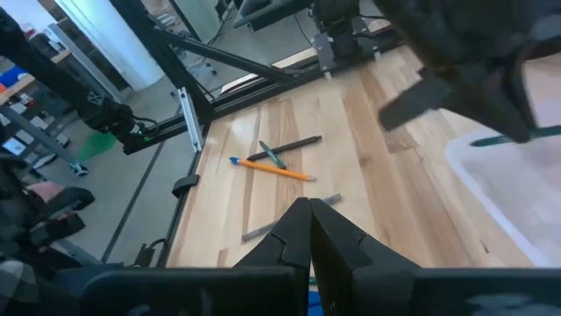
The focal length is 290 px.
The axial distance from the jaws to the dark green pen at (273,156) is 0.37 m.
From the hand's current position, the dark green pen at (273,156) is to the left.
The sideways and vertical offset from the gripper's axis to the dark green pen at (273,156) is 0.02 m to the left and 0.11 m down.
